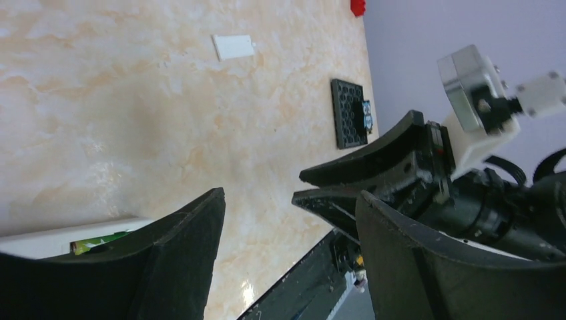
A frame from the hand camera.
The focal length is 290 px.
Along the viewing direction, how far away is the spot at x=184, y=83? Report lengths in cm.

26.9

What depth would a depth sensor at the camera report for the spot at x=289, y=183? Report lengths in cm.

39.8

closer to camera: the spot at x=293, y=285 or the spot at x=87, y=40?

spot at x=87, y=40

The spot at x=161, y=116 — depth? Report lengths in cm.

24.9

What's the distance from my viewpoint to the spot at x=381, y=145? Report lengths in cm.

24.3

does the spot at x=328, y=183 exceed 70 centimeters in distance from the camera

no

